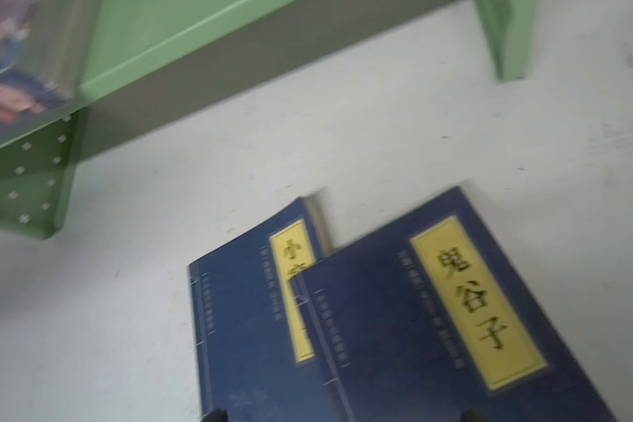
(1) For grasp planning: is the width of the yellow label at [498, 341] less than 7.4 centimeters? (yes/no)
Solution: yes
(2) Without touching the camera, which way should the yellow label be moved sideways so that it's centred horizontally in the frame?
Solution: left
